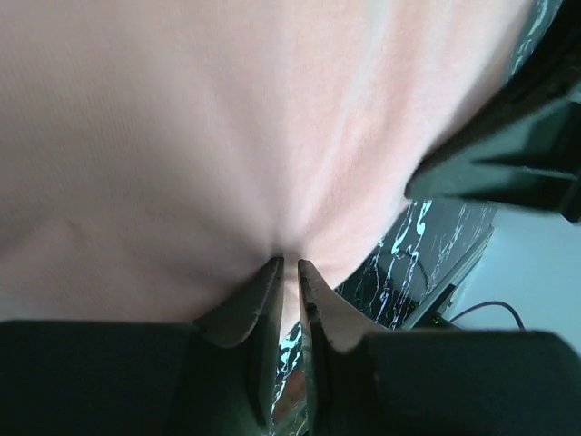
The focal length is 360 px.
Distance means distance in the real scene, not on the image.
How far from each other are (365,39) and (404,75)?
3.3cm

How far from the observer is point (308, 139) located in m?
0.126

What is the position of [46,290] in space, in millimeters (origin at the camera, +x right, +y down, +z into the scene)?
(-59, 17, 84)

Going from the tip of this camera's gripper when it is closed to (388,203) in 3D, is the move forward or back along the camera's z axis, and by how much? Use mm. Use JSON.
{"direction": "forward", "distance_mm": 42}

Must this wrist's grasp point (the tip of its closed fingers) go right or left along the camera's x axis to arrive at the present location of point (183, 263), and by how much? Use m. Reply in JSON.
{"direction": "left", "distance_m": 0.032}

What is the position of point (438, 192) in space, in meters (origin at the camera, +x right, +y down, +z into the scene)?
(0.079, -0.016, 0.190)

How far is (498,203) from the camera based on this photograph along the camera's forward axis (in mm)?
191

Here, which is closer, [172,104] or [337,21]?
[172,104]

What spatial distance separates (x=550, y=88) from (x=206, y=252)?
0.168 metres

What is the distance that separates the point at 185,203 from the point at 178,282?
0.029 meters

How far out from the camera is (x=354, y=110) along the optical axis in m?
0.137

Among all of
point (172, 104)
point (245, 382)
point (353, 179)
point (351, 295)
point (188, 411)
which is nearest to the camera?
point (188, 411)

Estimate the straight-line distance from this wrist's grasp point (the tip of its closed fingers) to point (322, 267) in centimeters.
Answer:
3.6

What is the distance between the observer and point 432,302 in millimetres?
555

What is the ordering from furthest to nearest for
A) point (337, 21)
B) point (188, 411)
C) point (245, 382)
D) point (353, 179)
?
1. point (353, 179)
2. point (337, 21)
3. point (245, 382)
4. point (188, 411)

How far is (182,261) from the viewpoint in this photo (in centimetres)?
11.1

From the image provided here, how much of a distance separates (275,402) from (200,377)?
0.741 ft

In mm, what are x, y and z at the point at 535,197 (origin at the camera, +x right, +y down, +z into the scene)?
(131, -13, 188)

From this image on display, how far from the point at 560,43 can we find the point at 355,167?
116mm

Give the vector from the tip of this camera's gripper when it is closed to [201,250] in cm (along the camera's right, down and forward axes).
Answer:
(-2.7, -1.0, -3.5)

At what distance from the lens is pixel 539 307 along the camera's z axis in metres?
0.736

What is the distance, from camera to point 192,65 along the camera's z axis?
8.5cm

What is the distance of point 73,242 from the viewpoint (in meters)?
0.084

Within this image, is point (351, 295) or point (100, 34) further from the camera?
point (351, 295)

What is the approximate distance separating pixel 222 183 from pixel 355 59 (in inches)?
2.50

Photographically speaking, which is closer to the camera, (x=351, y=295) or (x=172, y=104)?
(x=172, y=104)

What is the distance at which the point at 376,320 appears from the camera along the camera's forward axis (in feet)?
1.137
